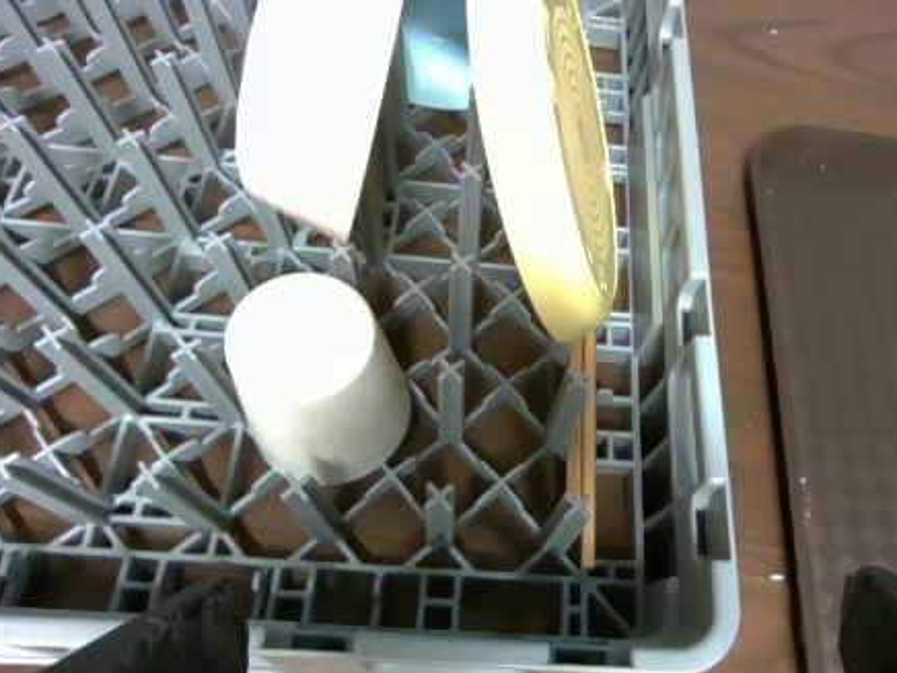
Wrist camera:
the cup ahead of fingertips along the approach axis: 0.155 metres
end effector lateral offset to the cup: 0.082 metres left
